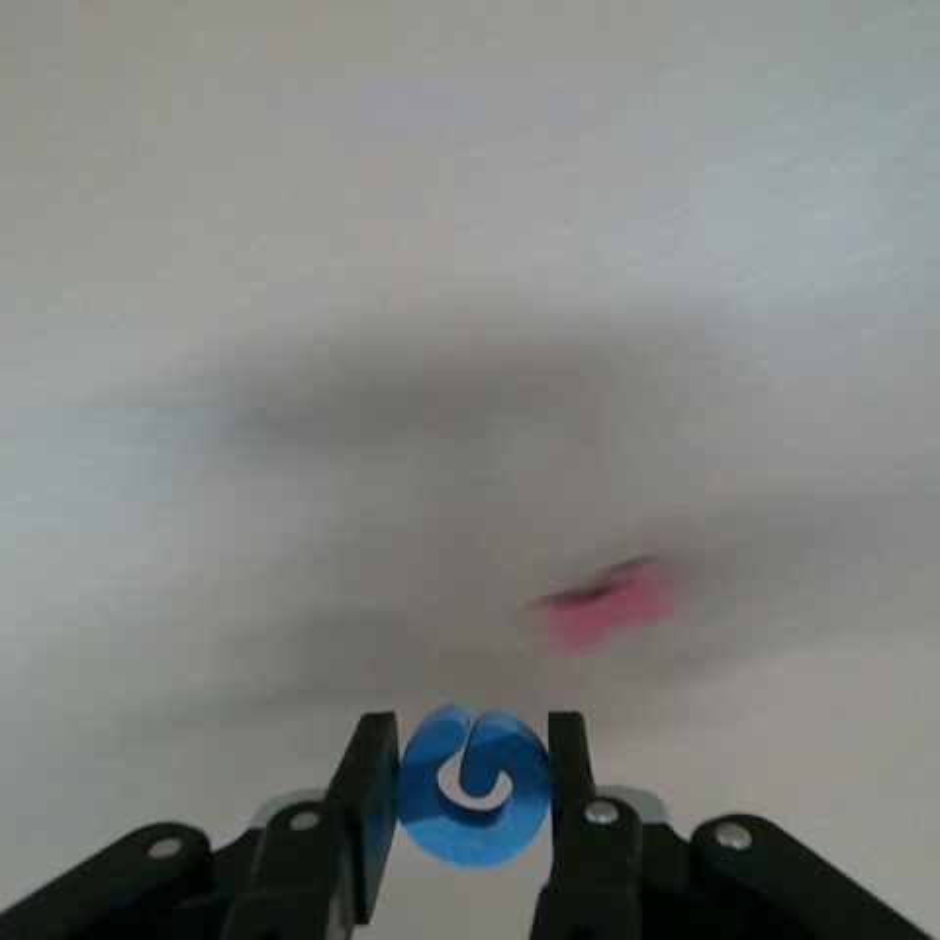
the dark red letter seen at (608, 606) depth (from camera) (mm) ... 204
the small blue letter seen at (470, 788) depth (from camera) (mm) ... 146
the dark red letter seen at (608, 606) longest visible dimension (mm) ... 37
